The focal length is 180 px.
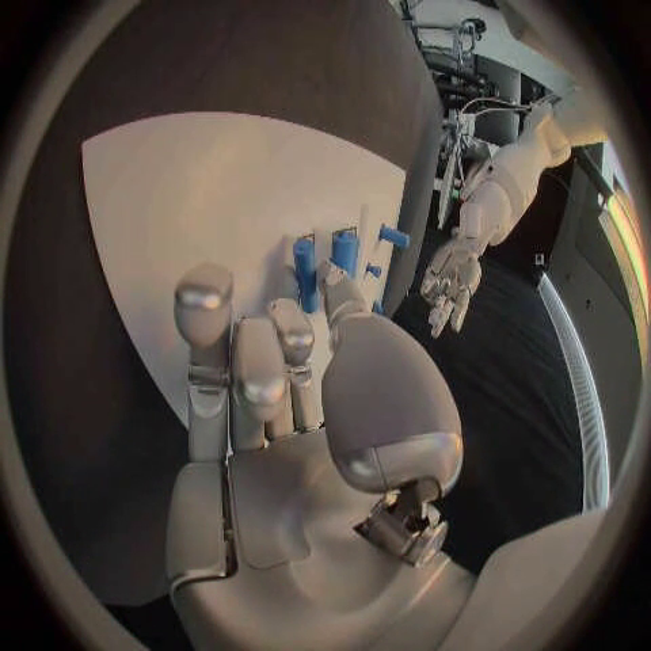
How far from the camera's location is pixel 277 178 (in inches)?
4.31

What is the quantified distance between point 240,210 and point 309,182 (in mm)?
64

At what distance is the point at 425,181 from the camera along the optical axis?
1.376 feet

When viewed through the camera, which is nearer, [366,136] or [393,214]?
[366,136]

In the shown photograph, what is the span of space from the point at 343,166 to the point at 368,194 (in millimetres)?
63

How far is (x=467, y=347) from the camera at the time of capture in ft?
3.068

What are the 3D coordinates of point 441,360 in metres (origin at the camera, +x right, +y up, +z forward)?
(0.676, -0.157, 0.903)

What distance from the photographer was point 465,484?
52.0 centimetres

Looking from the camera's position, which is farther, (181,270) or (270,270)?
(270,270)

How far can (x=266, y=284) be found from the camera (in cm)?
13.8

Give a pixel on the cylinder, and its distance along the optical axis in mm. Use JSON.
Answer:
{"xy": [304, 269], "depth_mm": 135}

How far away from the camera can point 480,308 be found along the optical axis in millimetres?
1136

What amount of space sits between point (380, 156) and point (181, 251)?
246 millimetres

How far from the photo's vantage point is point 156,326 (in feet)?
0.264

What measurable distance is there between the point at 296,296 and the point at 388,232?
0.543 ft

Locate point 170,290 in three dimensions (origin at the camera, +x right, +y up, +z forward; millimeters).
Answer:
(-86, 16, 82)

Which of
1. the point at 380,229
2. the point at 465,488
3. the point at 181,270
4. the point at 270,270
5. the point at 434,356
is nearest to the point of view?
the point at 181,270

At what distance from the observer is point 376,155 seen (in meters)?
0.190
